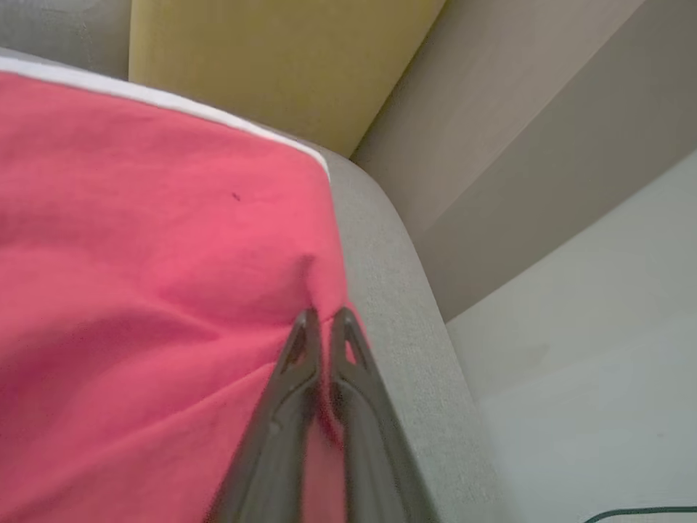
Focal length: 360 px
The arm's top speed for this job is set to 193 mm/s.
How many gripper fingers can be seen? Two gripper fingers can be seen.
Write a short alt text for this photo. A gripper pinches the edge of a reddish-pink cloth lying on a grey padded surface.
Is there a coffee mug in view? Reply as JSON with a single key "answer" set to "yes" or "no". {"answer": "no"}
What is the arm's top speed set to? 193 mm/s
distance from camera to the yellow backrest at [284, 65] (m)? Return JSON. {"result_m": 0.402}
